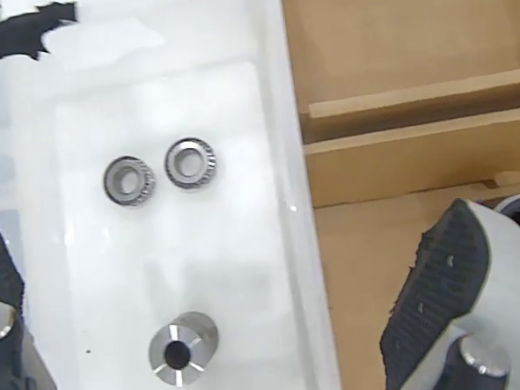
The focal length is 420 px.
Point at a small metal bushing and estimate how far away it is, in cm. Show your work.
Position in the image: (190, 162)
Edges: (164, 163), (216, 163)
Size in the image = 216 - 164 = 52 px
Physical size ≈ 3.8 cm
Depth = focal length * physical size / size in the image = 420 * 3.8 / 52 = 30.7 cm
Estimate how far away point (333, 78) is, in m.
0.30
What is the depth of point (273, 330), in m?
0.30
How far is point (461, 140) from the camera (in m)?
0.23
